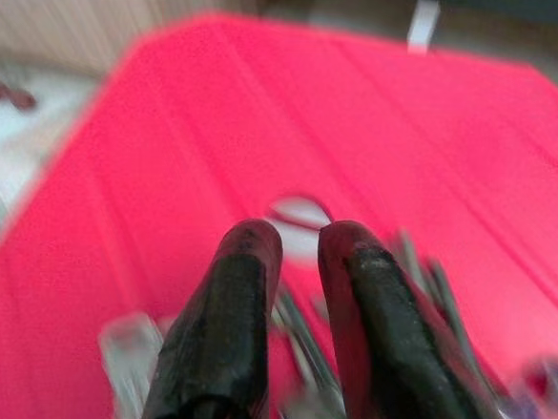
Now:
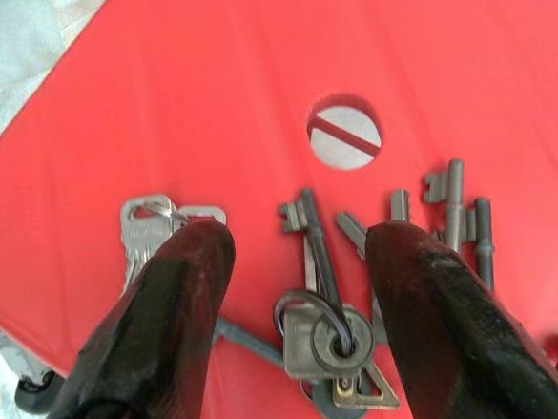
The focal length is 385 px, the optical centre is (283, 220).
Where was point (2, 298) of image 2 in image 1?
out of view
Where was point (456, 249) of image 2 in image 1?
hidden
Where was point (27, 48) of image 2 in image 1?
out of view
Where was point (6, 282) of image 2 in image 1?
out of view
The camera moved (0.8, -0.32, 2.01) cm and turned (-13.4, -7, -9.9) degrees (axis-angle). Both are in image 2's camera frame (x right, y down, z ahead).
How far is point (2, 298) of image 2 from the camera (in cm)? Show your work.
In image 1: out of view, so can't triangulate
Depth ≈ 15.0 cm
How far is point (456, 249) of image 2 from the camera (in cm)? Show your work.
In image 1: hidden, so can't triangulate
Depth ≈ 12.9 cm
